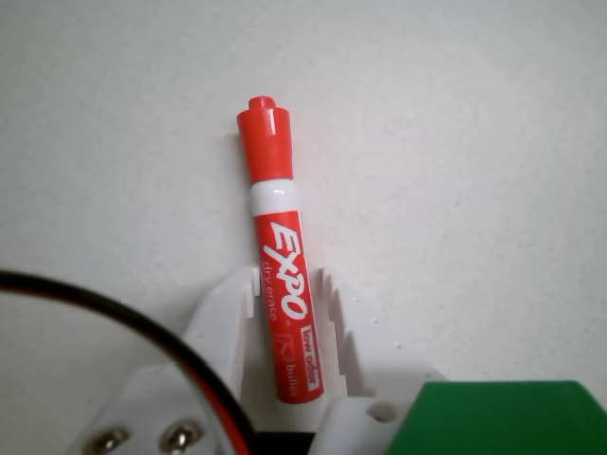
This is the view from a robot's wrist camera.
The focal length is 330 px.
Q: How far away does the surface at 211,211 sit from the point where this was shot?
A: About 13.0 centimetres.
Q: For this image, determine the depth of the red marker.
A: About 12.2 centimetres.
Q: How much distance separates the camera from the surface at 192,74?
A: About 12.9 centimetres.
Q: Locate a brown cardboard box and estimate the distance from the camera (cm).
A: Not in frame.
